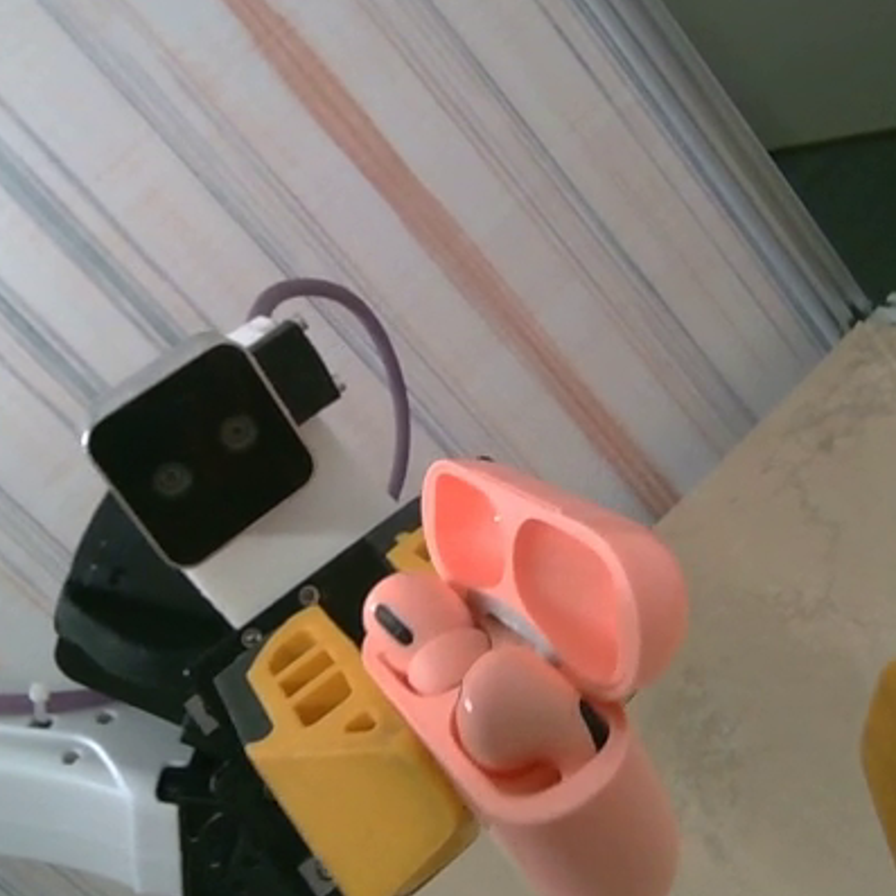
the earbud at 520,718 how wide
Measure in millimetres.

17 millimetres

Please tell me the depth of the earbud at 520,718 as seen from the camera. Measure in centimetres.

10.5 centimetres

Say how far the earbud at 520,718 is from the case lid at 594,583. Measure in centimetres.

1.8 centimetres

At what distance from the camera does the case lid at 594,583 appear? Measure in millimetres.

106 millimetres

